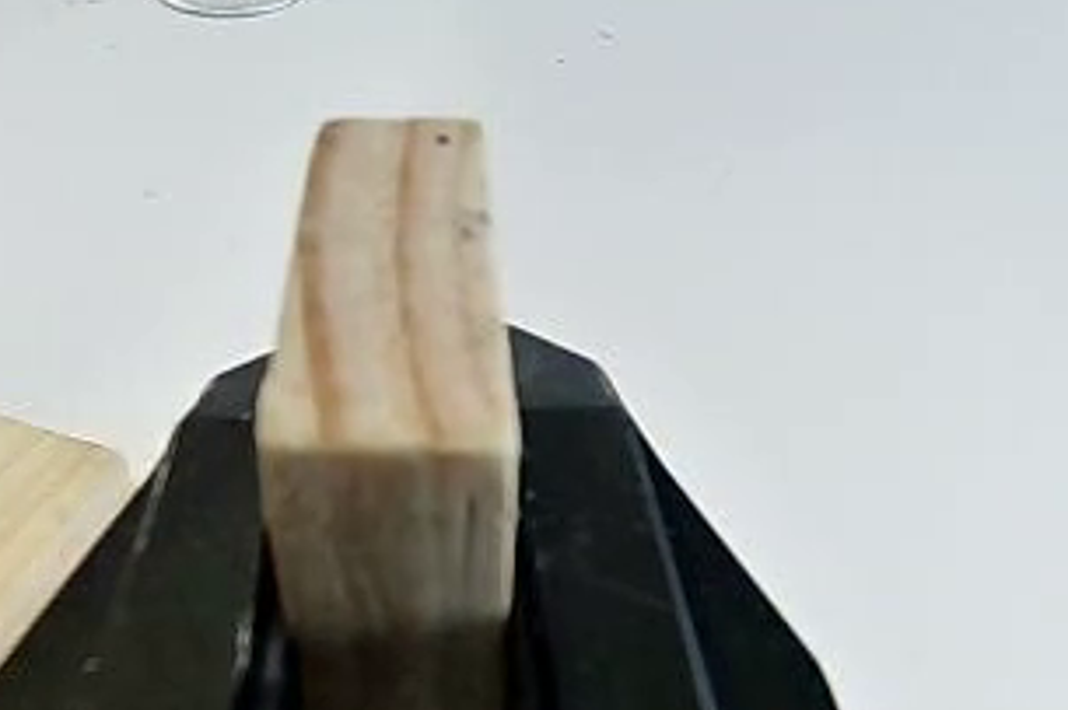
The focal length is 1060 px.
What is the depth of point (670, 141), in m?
0.284
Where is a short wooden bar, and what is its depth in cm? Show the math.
Position in the image: (393, 368)
Opposite edges: (281, 608), (509, 608)
Size in the image = 509 - 281 = 228 px
Actual size ≈ 1.3 cm
Distance from the camera = focal length * actual size / size in the image = 1060 * 1.3 / 228 = 6.0 cm
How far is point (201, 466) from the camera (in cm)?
6.9
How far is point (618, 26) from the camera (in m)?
0.327
